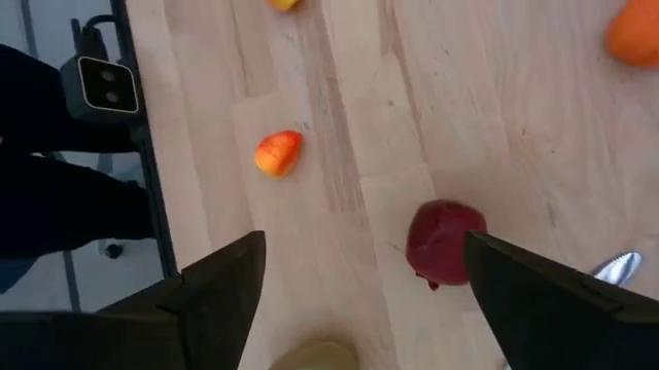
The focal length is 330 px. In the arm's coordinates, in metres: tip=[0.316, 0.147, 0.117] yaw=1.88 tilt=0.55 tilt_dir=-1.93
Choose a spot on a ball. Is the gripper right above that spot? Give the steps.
Ball: pixel (445, 243)
Where the gripper would land: (415, 216)
Offset right in the image ≈ 0.017 m
Offset up in the image ≈ -0.012 m
Image right, in the arm's axes = (cos(yaw), sin(yaw)) = (cos(1.88), sin(1.88)) = (-0.304, 0.953)
Image up, in the arm's axes = (-sin(yaw), cos(yaw)) = (-0.953, -0.304)
Move = offset right * image right + offset up * image up = 0.017 * (-0.304, 0.953) + (-0.012) * (-0.953, -0.304) = (0.006, 0.020) m
Target = tip + move = (0.316, 0.147) + (0.006, 0.020) = (0.322, 0.167) m
Distance to move = sqrt(0.006^2 + 0.020^2) = 0.021 m
Lined up (within 0.02 m)? 0.021 >= 0.02, so no
